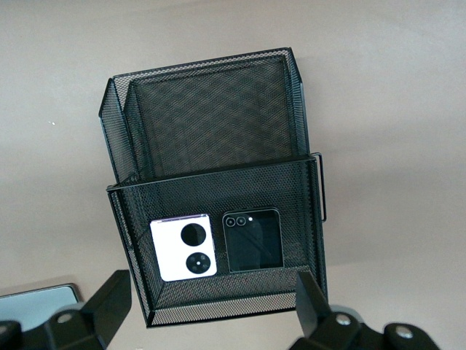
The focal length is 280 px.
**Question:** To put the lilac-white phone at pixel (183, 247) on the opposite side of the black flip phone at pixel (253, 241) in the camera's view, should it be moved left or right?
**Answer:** Right

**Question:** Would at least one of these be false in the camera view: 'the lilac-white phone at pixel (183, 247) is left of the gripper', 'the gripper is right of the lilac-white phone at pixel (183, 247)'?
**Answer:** No

